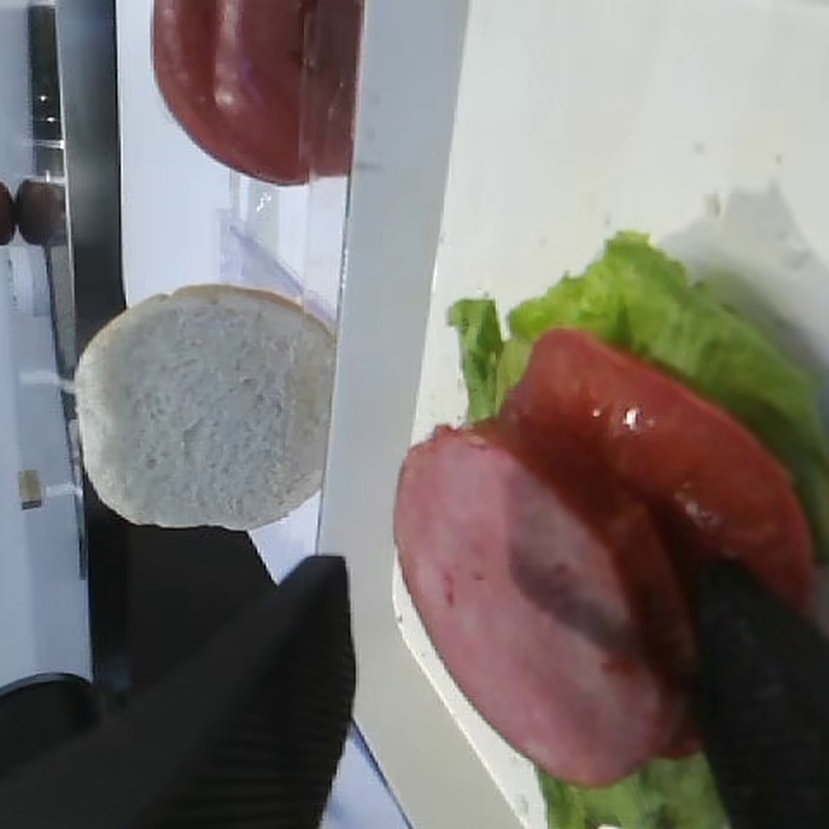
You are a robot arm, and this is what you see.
How far off is the red tomato slice at (705, 475) from whoever took this picture?

Measured from the camera, the red tomato slice at (705, 475) is 11.9 centimeters away.

Aligning with the red tomato slice at (705, 475). Lateral correction? Vertical correction?

Pointing the fingers straight at the red tomato slice at (705, 475) calls for a shift of 2.6 centimeters to the right and 1.9 centimeters up.

